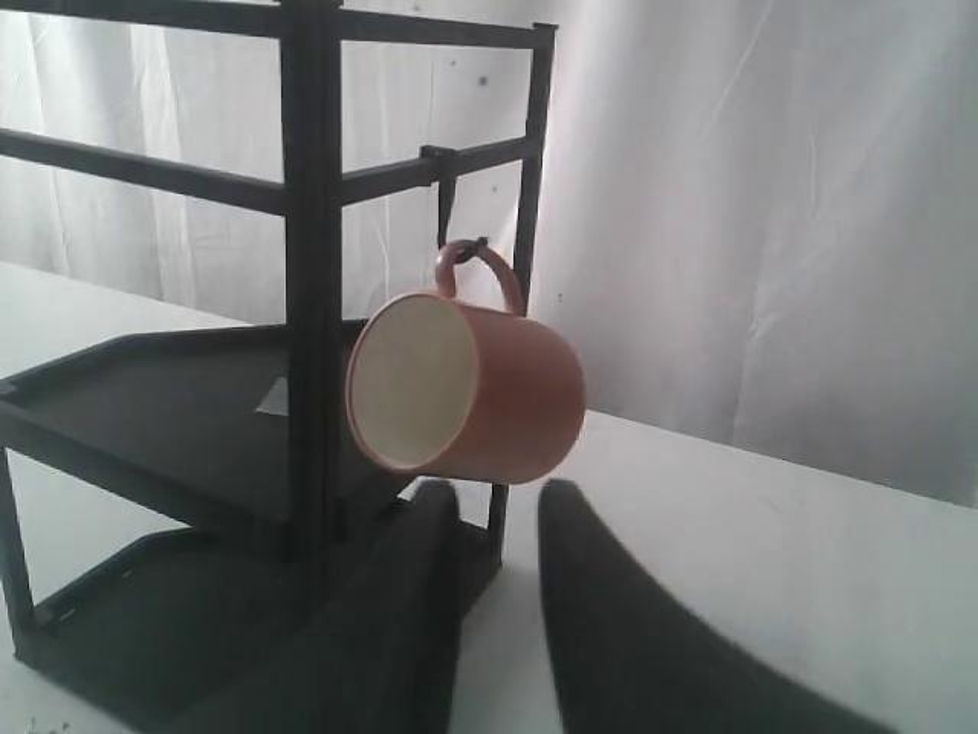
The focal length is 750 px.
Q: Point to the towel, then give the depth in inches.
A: No towel in view, so I can't say.
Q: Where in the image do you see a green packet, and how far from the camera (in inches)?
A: I'd need a view that shows the green packet, and this one doesn't.
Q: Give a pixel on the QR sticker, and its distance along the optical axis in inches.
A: I can't answer that: there isn't a QR sticker in the photo.
